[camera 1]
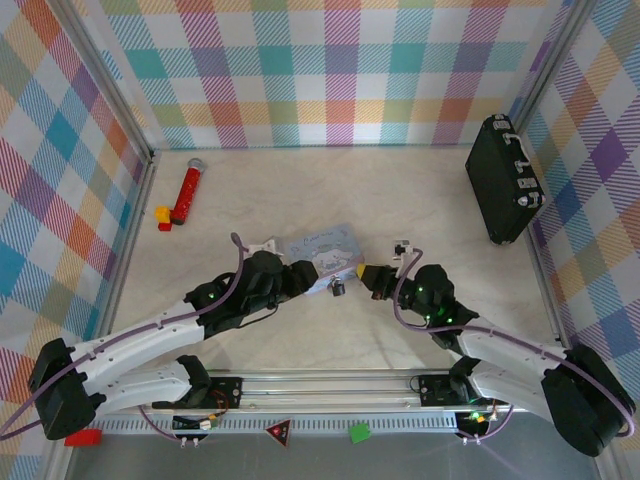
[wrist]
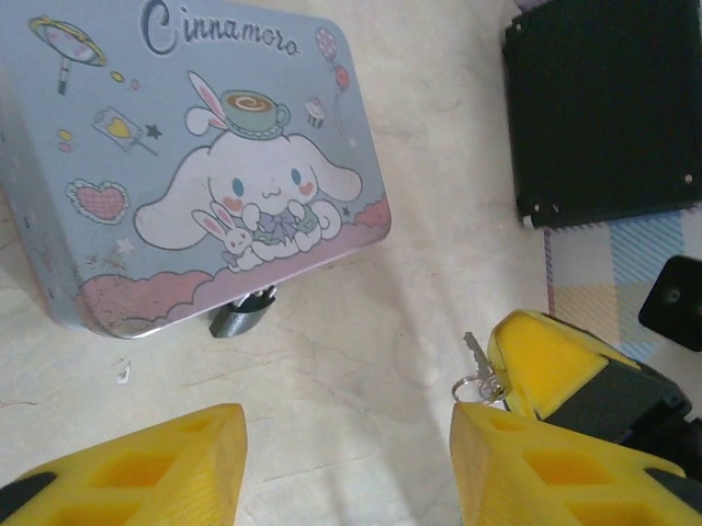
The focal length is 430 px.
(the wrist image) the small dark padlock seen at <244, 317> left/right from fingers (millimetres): left 57
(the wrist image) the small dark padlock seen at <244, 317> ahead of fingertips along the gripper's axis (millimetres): 137
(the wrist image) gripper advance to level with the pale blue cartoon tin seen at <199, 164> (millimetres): 109
